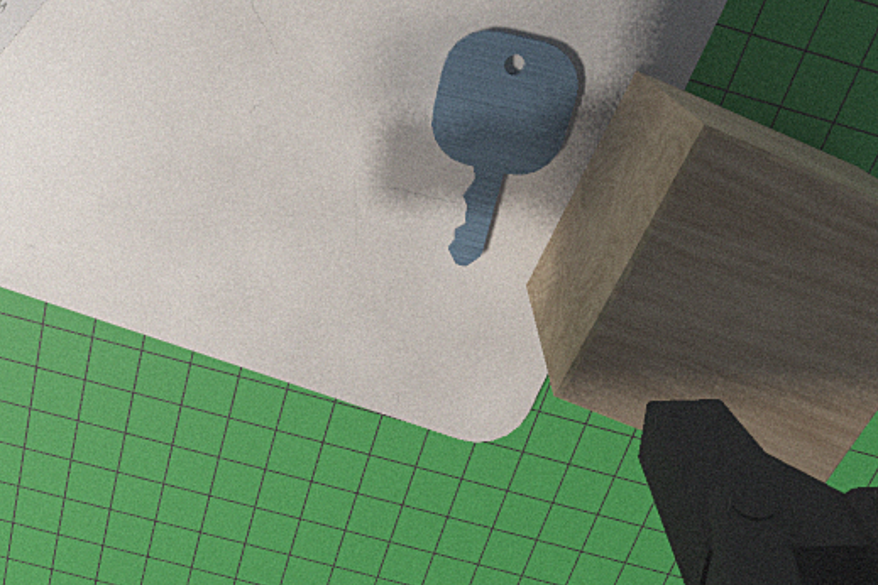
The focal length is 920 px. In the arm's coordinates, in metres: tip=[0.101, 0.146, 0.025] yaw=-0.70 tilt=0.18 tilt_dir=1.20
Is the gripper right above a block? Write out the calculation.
Block: pixel (740, 278)
Going straight down, the gripper lands at: (357, 221)
Offset right in the picture ≈ 0.064 m
Offset up in the picture ≈ 0.007 m (as if seen from straight overhead; perspective puts the point's pixel below the landing spot)
Picture right, in the arm's axes = (cos(yaw), sin(yaw)) = (cos(-0.70), sin(-0.70)) = (0.765, -0.644)
Picture up, in the arm's axes = (-sin(yaw), cos(yaw)) = (0.644, 0.765)
Move = offset right × picture right + offset up × picture up = 0.064 × (0.765, -0.644) + 0.007 × (0.644, 0.765) = (0.053, -0.036) m
Goal = tip + move = (0.101, 0.146) + (0.053, -0.036) = (0.154, 0.110) m
Distance to move = √(0.053² + (-0.036)²) = 0.064 m
Lined up (within 0.02 m)? 0.064 ≥ 0.02, so no
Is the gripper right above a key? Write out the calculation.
Key: pixel (499, 119)
Going straight down, the gripper lands at: (357, 221)
Offset right in the picture ≈ 0.030 m
Offset up in the picture ≈ 0.022 m
Picture right, in the arm's axes = (cos(yaw), sin(yaw)) = (cos(-0.70), sin(-0.70)) = (0.765, -0.644)
Picture up, in the arm's axes = (-sin(yaw), cos(yaw)) = (0.644, 0.765)
Move = offset right × picture right + offset up × picture up = 0.030 × (0.765, -0.644) + 0.022 × (0.644, 0.765) = (0.037, -0.002) m
Goal = tip + move = (0.101, 0.146) + (0.037, -0.002) = (0.138, 0.144) m
Distance to move = √(0.037² + (-0.002)²) = 0.037 m
Lined up (within 0.02 m)? 0.037 ≥ 0.02, so no
